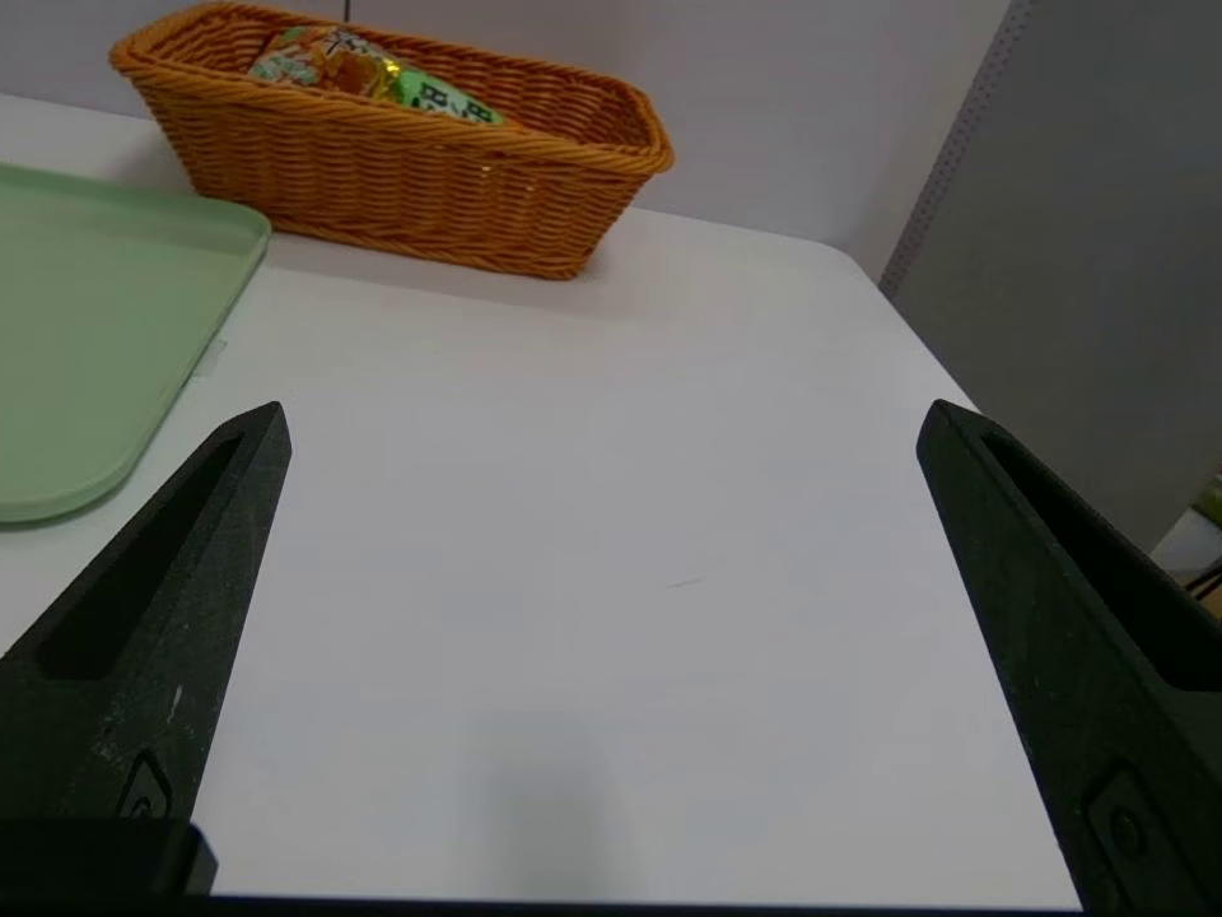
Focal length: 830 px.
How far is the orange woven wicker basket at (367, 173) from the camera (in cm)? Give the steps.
True span ≈ 25.4 cm
Edges: (141, 94), (638, 189)
Apparent span = √((638 - 141)² + (189 - 94)²) = 506 px
Distance = focal length · true span / apparent span = 830 · 25.4 / 506 = 41.7 cm
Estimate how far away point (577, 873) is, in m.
0.203
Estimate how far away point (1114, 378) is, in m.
0.750
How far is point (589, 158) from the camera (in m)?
0.413
